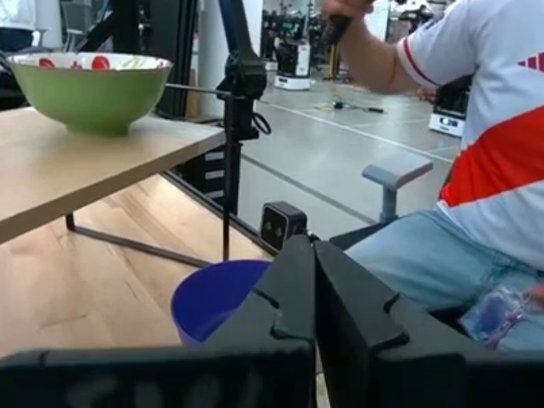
* **the blue bowl at (213, 302) z distance from camera (millimetres):** 339
* **sideways offset of the blue bowl at (213, 302) from fingertips (millimetres):** 60 to the left
* **vertical error from the gripper axis to the blue bowl at (213, 302), wrist view (millimetres):** 148 down
